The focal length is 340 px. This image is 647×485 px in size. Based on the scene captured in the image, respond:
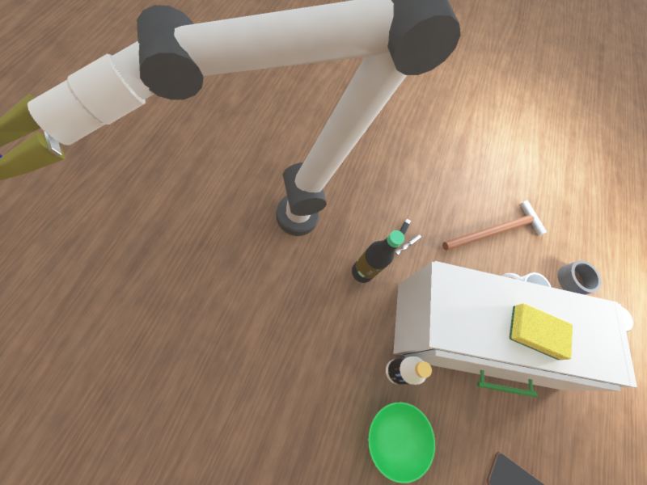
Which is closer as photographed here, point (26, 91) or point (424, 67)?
point (424, 67)

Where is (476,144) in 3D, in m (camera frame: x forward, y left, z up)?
(1.135, -0.509, 0.326)

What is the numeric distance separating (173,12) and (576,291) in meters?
1.13

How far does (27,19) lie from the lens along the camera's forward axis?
977 mm

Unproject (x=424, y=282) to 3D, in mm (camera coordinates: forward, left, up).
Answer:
(740, -218, -87)

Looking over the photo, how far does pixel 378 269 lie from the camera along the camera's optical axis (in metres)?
0.77

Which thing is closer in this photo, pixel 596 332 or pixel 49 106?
pixel 49 106

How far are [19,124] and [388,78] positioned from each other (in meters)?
0.54

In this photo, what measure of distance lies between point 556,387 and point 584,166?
80.1 cm

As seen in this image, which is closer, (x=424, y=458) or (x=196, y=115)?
(x=424, y=458)

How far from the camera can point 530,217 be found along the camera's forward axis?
40.45 inches

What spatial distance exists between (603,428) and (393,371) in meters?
0.58

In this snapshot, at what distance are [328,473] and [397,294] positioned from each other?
42.4 cm

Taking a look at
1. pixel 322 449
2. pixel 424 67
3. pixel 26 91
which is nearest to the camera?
pixel 424 67

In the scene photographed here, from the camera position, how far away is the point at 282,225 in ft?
2.83

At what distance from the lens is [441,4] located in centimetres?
39.0

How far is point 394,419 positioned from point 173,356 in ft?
1.65

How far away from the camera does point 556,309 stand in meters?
0.74

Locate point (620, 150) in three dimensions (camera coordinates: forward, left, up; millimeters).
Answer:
(1265, -1099, 340)

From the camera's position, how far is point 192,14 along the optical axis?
1.11 metres

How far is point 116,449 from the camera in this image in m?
0.65

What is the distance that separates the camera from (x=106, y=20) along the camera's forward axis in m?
1.03

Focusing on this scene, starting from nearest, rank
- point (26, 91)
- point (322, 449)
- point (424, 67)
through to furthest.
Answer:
point (424, 67), point (322, 449), point (26, 91)
